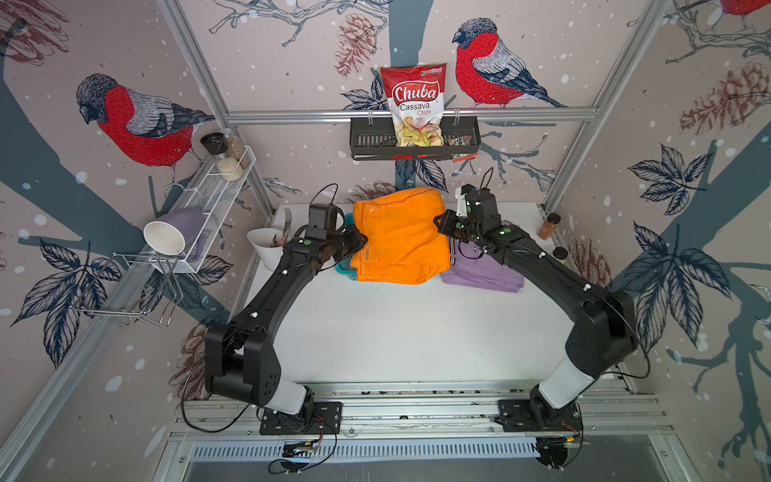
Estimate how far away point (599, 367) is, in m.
0.457
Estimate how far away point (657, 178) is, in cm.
75.1
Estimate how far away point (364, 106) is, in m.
0.966
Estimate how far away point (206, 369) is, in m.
0.439
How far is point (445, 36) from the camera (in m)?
0.817
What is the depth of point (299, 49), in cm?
82.4
